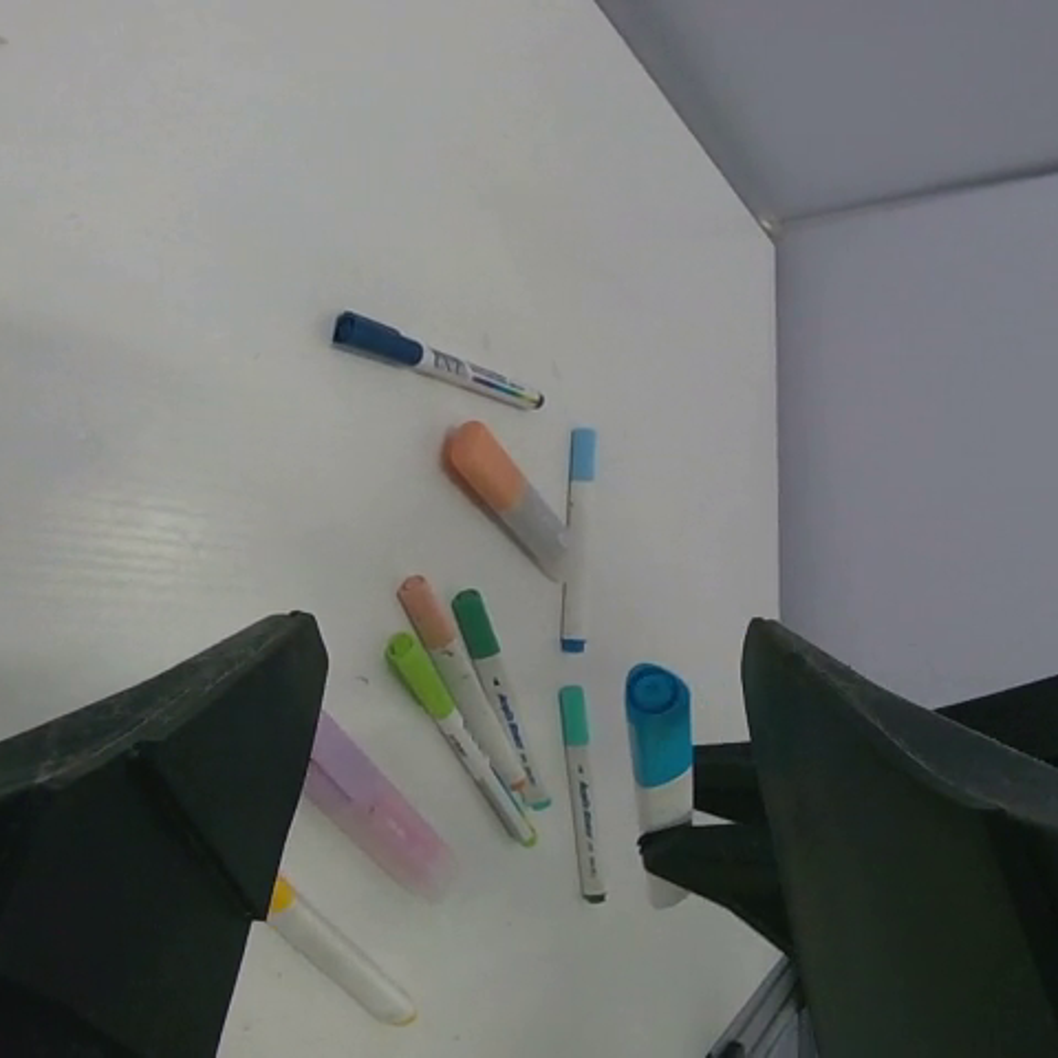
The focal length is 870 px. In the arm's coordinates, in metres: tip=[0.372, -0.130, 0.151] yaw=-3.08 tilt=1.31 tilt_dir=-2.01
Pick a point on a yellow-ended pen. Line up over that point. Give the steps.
Yellow-ended pen: pixel (338, 953)
Where the gripper would land: (48, 629)
Error right in the picture ≈ 0.108 m
Error up in the picture ≈ -0.110 m
Picture right, in the arm's axes = (cos(yaw), sin(yaw)) = (cos(-3.08), sin(-3.08)) = (-0.998, -0.062)
Picture up, in the arm's axes = (-sin(yaw), cos(yaw)) = (0.062, -0.998)
Move = error right × picture right + error up × picture up = 0.108 × (-0.998, -0.062) + (-0.110) × (0.062, -0.998) = (-0.115, 0.103) m
New position = tip + move = (0.372, -0.130) + (-0.115, 0.103) = (0.257, -0.027) m
Length of the move = √((-0.115)² + 0.103²) = 0.154 m
Lined up before the move (within 0.02 m)? 0.154 ≥ 0.02, so no
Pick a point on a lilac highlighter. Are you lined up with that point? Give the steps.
Lilac highlighter: pixel (371, 799)
Where the gripper would land: (48, 629)
Error right in the picture ≈ 0.113 m
Error up in the picture ≈ -0.057 m
Picture right, in the arm's axes = (cos(yaw), sin(yaw)) = (cos(-3.08), sin(-3.08)) = (-0.998, -0.062)
Picture up, in the arm's axes = (-sin(yaw), cos(yaw)) = (0.062, -0.998)
Move = error right × picture right + error up × picture up = 0.113 × (-0.998, -0.062) + (-0.057) × (0.062, -0.998) = (-0.116, 0.050) m
New position = tip + move = (0.372, -0.130) + (-0.116, 0.050) = (0.256, -0.080) m
Length of the move = √((-0.116)² + 0.050²) = 0.126 m
Lined up (within 0.02 m)? 0.126 ≥ 0.02, so no
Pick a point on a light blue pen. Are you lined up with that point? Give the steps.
Light blue pen: pixel (578, 541)
Where the gripper would land: (48, 629)
Error right in the picture ≈ 0.281 m
Error up in the picture ≈ 0.054 m
Picture right, in the arm's axes = (cos(yaw), sin(yaw)) = (cos(-3.08), sin(-3.08)) = (-0.998, -0.062)
Picture up, in the arm's axes = (-sin(yaw), cos(yaw)) = (0.062, -0.998)
Move = error right × picture right + error up × picture up = 0.281 × (-0.998, -0.062) + 0.054 × (0.062, -0.998) = (-0.277, -0.071) m
New position = tip + move = (0.372, -0.130) + (-0.277, -0.071) = (0.095, -0.201) m
Length of the move = √((-0.277)² + (-0.071)²) = 0.286 m
Lined up (within 0.02 m)? 0.286 ≥ 0.02, so no
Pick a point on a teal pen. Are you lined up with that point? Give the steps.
Teal pen: pixel (578, 783)
Where the gripper would land: (48, 629)
Error right in the picture ≈ 0.290 m
Error up in the picture ≈ -0.075 m
Picture right, in the arm's axes = (cos(yaw), sin(yaw)) = (cos(-3.08), sin(-3.08)) = (-0.998, -0.062)
Picture up, in the arm's axes = (-sin(yaw), cos(yaw)) = (0.062, -0.998)
Move = error right × picture right + error up × picture up = 0.290 × (-0.998, -0.062) + (-0.075) × (0.062, -0.998) = (-0.294, 0.057) m
New position = tip + move = (0.372, -0.130) + (-0.294, 0.057) = (0.078, -0.073) m
Length of the move = √((-0.294)² + 0.057²) = 0.299 m
Lined up (within 0.02 m)? 0.299 ≥ 0.02, so no
